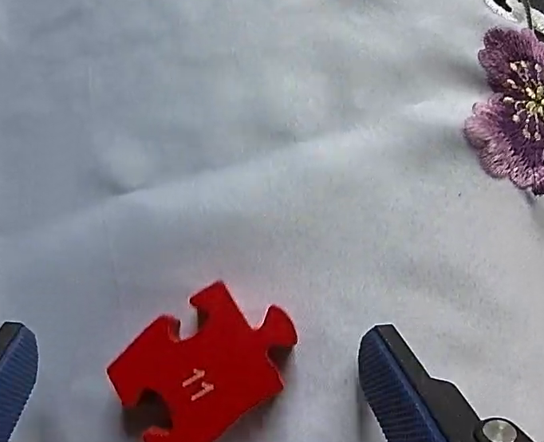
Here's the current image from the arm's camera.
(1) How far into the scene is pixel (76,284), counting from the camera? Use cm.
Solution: 13.1
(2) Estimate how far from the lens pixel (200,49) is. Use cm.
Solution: 15.0
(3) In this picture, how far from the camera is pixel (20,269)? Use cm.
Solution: 13.2
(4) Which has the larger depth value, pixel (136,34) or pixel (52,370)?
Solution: pixel (136,34)
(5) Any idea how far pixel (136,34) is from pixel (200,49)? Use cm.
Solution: 2.4
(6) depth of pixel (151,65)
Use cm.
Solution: 14.9
